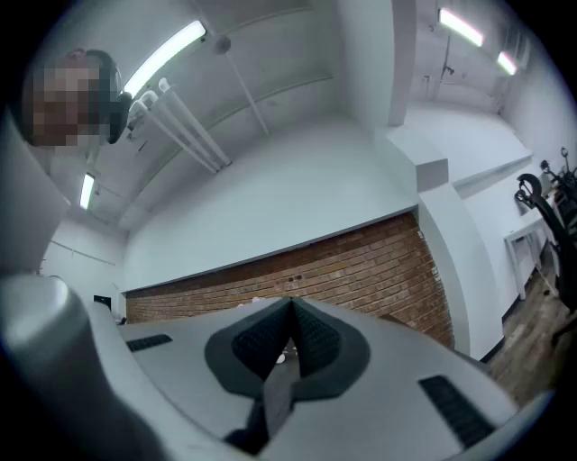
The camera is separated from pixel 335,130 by 133 centimeters.
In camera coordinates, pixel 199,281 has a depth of 128 centimeters.
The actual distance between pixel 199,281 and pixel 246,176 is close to 129 centimeters.
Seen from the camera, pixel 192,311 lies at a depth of 118 centimeters.
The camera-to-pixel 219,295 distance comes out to 116 centimeters.
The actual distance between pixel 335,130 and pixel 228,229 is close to 161 centimeters.
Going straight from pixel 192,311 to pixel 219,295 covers 47 centimeters.
